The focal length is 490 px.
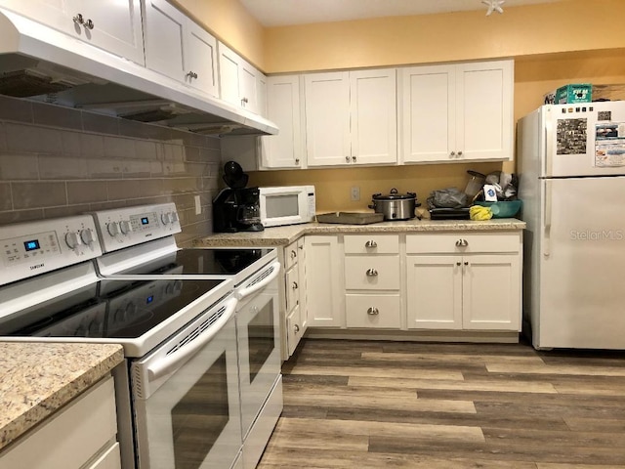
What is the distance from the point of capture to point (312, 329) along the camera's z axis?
12.2ft

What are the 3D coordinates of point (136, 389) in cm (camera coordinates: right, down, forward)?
(-41, 36, 115)

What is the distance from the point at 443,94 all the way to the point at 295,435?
2.53 metres

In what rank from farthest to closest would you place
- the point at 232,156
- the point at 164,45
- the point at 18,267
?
the point at 232,156 > the point at 164,45 > the point at 18,267

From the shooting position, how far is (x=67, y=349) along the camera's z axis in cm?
110

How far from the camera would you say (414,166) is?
12.9 feet

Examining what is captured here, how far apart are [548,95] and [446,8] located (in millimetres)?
939

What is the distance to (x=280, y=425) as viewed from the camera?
246 centimetres

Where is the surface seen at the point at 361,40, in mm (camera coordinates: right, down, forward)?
(365, -1435, 3643)

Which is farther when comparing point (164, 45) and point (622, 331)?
point (622, 331)

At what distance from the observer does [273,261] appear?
8.09 feet

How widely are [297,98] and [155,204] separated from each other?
5.63 feet

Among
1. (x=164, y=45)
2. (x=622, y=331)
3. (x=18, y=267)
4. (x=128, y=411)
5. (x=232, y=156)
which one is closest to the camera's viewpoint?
(x=128, y=411)

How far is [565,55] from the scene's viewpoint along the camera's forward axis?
358 centimetres

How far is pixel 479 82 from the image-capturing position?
351cm

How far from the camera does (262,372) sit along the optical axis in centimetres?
219

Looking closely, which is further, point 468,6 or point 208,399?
point 468,6

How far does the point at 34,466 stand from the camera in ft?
2.81

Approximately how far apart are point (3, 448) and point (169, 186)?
81.1 inches

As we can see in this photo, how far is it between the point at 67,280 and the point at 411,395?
74.1 inches

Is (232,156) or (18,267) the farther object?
(232,156)

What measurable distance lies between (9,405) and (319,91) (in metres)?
3.25

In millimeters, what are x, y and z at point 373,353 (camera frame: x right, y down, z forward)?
(423, 822, 3408)
